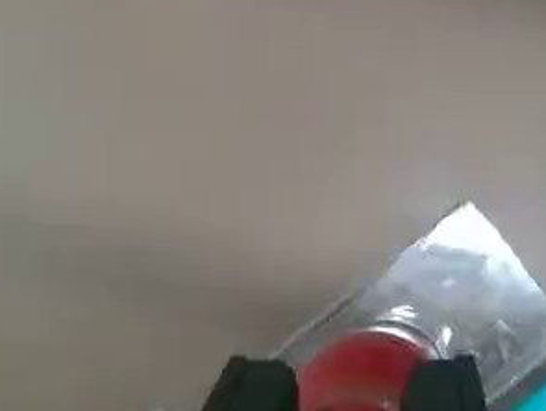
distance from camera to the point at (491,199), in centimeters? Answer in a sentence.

The distance between the lens and the point at (491,199) is 46.5 cm.

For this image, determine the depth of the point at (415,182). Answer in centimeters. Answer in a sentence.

In this image, the depth of the point at (415,182) is roughly 47.7 cm.

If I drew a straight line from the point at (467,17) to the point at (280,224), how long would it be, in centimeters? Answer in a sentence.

The real-world distance between the point at (467,17) and the point at (280,224) is approximately 19.4 cm.

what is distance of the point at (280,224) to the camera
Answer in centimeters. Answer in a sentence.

The distance from the camera to the point at (280,224) is 49.6 cm.

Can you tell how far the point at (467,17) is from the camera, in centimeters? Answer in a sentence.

Seen from the camera, the point at (467,17) lies at a depth of 48.0 cm.

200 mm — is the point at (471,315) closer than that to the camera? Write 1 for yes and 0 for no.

0

